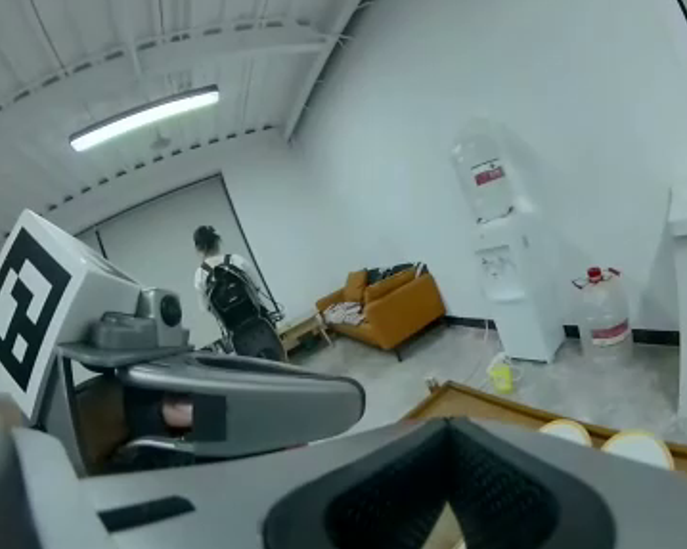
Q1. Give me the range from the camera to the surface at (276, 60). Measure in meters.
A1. 2.502

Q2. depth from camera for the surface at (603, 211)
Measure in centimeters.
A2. 93.3

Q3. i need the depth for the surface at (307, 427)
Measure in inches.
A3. 4.8

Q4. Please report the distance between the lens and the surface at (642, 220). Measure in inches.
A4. 30.6

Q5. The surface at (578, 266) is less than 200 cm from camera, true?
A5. yes

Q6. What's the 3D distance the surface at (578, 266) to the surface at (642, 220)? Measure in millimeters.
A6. 428

